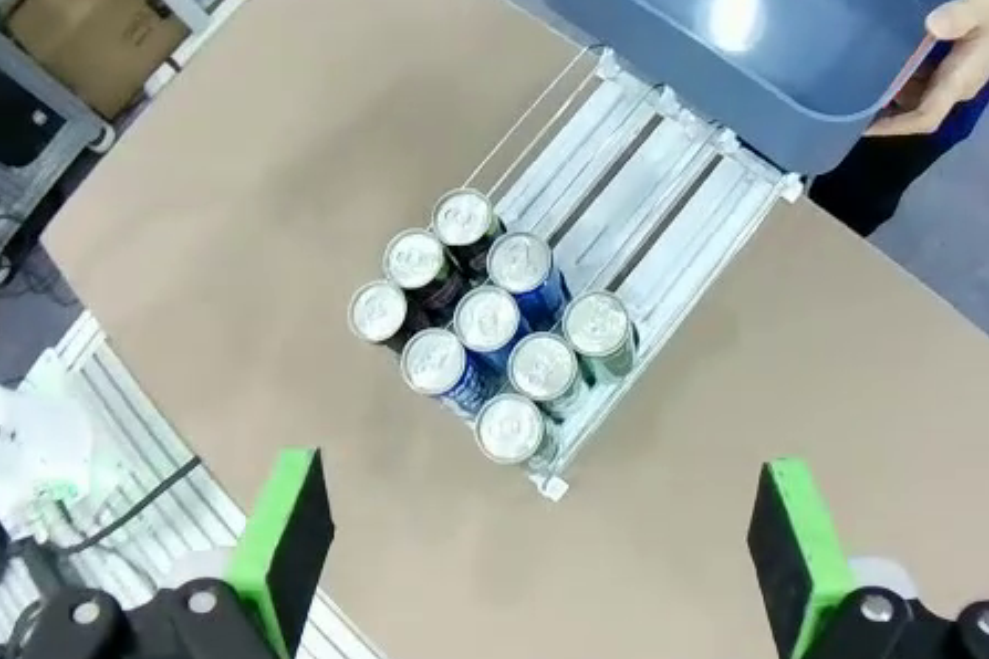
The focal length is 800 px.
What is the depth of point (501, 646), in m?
0.661
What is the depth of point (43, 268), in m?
1.908
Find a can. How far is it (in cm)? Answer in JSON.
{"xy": [436, 365], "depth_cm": 60.6}
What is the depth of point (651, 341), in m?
0.719
